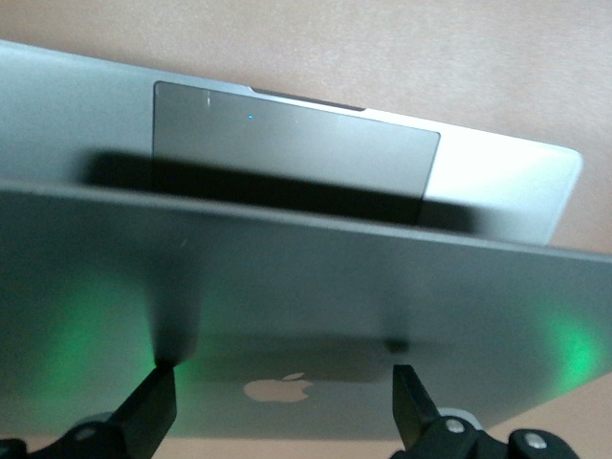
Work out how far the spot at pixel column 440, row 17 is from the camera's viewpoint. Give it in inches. 6.6 inches
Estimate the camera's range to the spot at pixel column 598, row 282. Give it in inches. 4.7 inches
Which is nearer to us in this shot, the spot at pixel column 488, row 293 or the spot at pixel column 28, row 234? the spot at pixel column 28, row 234
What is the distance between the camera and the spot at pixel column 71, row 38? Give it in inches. 6.1 inches
